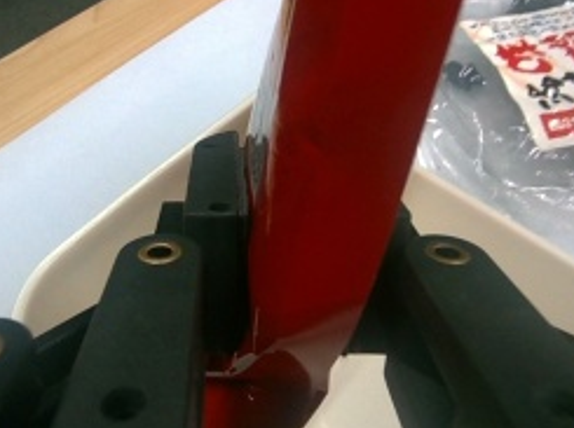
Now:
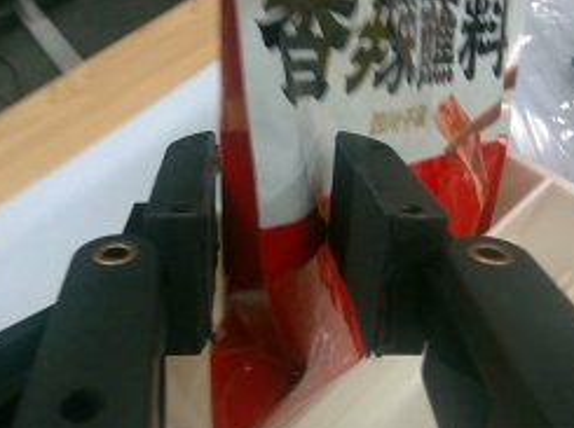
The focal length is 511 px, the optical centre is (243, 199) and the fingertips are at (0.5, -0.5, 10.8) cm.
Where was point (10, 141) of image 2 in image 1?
out of view
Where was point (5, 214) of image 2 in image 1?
out of view
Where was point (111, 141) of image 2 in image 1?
[12, 150]
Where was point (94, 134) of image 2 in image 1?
out of view
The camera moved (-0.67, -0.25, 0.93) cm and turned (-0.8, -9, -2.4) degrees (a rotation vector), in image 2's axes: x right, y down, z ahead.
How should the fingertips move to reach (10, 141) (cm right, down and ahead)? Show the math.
In image 1: out of view, so can't triangulate
Estimated depth: about 32.2 cm
Right of the camera = (x - centre x) * depth / focal length = (10 - 243) * 32.2 / 511 = -14.7 cm
Down from the camera = (y - centre y) * depth / focal length = (141 - 199) * 32.2 / 511 = -3.7 cm
Offset = (right, down, depth) - fingertips = (-14.7, -3.7, 32.2) - (0.5, -0.5, 10.8) = (-15.2, -3.2, 21.4) cm
Would closing now pinch that exact spot? no
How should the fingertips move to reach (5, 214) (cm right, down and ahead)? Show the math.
In image 1: out of view, so can't triangulate
Estimated depth: about 26.5 cm
Right of the camera = (x - centre x) * depth / focal length = (5 - 243) * 26.5 / 511 = -12.3 cm
Down from the camera = (y - centre y) * depth / focal length = (214 - 199) * 26.5 / 511 = 0.8 cm
Offset = (right, down, depth) - fingertips = (-12.3, 0.8, 26.5) - (0.5, -0.5, 10.8) = (-12.8, 1.3, 15.7) cm
Would closing now pinch that exact spot? no
